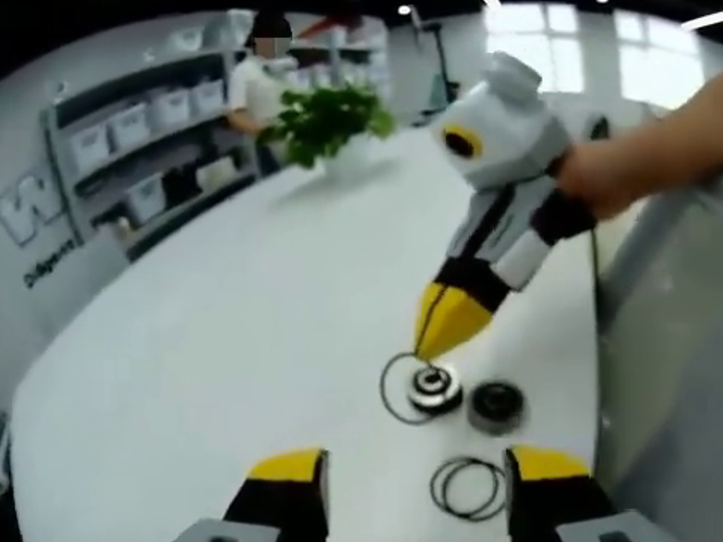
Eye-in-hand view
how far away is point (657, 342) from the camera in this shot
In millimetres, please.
177 millimetres.
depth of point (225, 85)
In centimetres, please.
205.9 centimetres.
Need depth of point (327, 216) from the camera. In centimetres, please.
66.7 centimetres.
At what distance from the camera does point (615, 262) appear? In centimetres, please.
26.8 centimetres.
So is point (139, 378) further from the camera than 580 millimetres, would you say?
No.
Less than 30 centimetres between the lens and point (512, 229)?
Yes.
